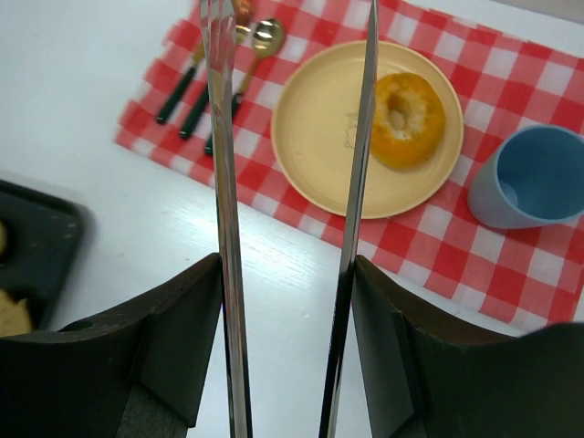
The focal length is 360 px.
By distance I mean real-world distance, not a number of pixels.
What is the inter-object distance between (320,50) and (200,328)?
1.258 ft

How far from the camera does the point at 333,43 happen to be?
1.365 feet

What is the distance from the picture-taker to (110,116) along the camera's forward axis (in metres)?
0.45

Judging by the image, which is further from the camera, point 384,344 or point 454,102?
point 454,102

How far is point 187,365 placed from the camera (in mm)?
103

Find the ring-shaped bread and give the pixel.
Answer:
(424, 128)

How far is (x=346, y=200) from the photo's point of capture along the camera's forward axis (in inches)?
14.83

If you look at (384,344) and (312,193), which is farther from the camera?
(312,193)

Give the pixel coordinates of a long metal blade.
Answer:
[224, 182]

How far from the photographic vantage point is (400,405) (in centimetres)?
7.4

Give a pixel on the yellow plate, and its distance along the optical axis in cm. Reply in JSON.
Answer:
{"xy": [310, 155], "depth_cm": 39.4}

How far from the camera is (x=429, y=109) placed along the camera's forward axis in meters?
0.35

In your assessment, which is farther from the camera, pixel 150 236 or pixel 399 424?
pixel 150 236

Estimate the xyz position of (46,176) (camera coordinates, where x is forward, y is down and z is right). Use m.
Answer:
(0.444, -0.050, -0.317)

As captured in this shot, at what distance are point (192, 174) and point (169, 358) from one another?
340mm

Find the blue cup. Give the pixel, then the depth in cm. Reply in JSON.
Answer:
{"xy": [534, 178], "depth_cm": 32.5}

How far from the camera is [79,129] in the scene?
0.45 metres

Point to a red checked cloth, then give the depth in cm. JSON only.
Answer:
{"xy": [474, 265], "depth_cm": 35.4}

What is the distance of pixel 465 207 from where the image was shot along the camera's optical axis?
0.37 m

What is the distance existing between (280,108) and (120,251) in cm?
24.6

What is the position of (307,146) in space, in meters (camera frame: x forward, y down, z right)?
(0.397, -0.077, 0.009)

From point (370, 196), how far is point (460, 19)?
233 millimetres
